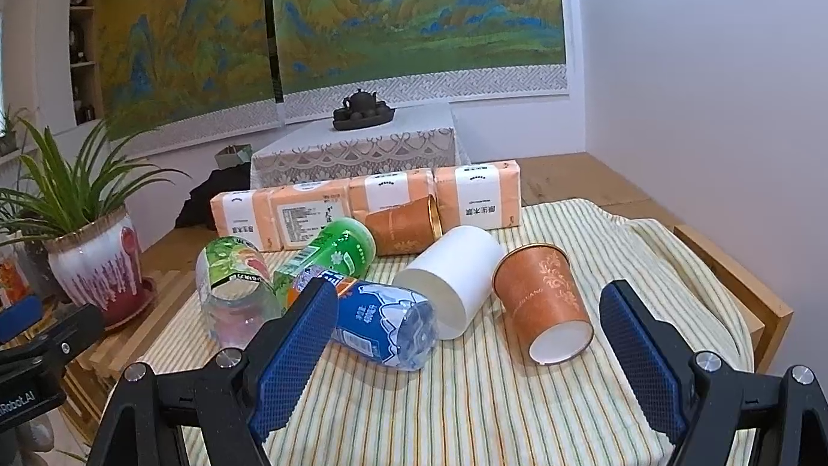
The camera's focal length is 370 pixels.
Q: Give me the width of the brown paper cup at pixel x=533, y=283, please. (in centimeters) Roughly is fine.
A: Looks like 6 centimeters.
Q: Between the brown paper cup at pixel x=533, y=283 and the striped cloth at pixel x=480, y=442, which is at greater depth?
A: That's the brown paper cup.
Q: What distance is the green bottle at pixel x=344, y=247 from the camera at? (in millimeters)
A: It's about 368 millimeters away.
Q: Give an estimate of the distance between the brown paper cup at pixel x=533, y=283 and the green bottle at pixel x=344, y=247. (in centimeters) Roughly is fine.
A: They're about 20 centimeters apart.
